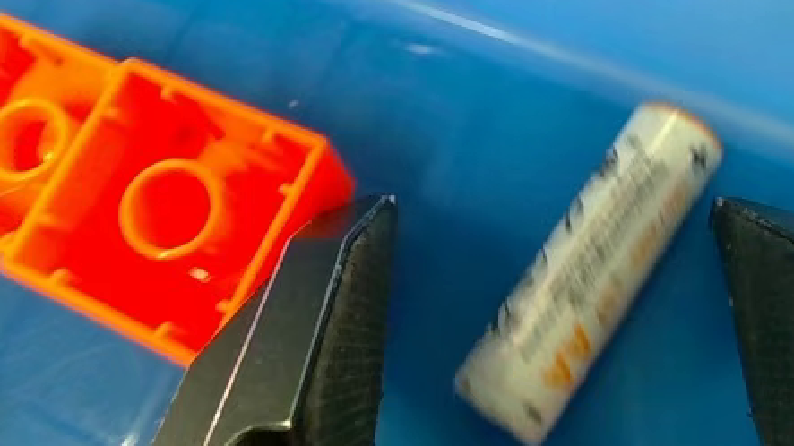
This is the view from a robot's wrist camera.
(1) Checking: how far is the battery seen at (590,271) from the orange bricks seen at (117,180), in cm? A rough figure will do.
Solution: 7 centimeters
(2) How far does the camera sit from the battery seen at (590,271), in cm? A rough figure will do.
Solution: 9 centimeters
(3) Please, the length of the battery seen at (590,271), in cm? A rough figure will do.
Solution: 5 centimeters
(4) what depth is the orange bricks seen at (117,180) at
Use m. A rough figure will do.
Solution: 0.10 meters
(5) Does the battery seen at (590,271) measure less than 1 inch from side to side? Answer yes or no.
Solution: yes
